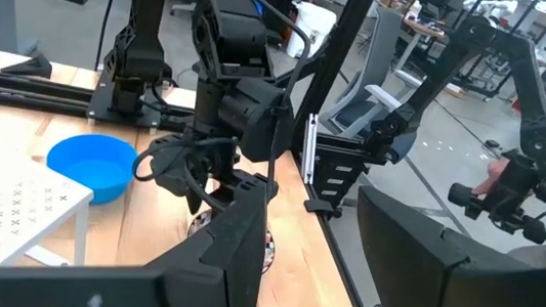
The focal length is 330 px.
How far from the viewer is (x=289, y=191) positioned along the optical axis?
665 millimetres

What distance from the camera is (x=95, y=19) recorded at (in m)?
2.804

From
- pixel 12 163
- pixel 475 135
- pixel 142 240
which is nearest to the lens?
pixel 12 163

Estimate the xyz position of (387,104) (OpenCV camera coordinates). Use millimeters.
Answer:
(548, -232, 1560)

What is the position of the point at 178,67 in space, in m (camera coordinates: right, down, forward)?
(-0.758, -0.699, 2.685)

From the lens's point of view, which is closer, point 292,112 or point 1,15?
point 292,112

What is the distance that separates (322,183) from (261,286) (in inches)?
16.41

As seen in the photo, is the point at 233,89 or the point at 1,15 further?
the point at 1,15

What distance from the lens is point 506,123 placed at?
16.548ft

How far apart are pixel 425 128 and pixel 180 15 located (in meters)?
3.033

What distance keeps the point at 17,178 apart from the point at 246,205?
0.323 meters

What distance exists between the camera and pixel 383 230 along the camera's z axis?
8.5cm

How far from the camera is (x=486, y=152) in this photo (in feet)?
12.590

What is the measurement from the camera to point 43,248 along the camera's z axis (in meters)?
0.409

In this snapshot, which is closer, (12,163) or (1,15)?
(12,163)

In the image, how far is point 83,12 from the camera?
2821mm

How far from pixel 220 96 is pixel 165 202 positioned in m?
0.246

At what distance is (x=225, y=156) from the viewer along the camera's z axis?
408 mm

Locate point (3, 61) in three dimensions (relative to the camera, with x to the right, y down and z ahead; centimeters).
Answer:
(-52.9, -18.0, 66.0)

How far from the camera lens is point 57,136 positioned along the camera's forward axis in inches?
22.11

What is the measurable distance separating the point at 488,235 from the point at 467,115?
296.6 cm

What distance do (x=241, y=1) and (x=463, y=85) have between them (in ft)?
19.889

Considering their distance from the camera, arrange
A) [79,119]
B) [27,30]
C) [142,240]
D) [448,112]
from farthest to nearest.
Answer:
[448,112] → [27,30] → [79,119] → [142,240]
